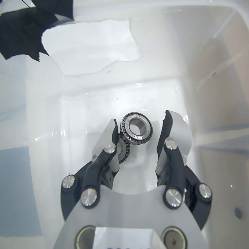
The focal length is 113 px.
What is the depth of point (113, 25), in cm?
7.2
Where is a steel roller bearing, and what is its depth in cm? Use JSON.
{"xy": [135, 128], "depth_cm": 13.4}
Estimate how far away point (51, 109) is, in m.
0.149
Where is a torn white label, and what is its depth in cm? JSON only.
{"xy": [91, 46], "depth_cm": 8.7}
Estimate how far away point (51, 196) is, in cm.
13.6
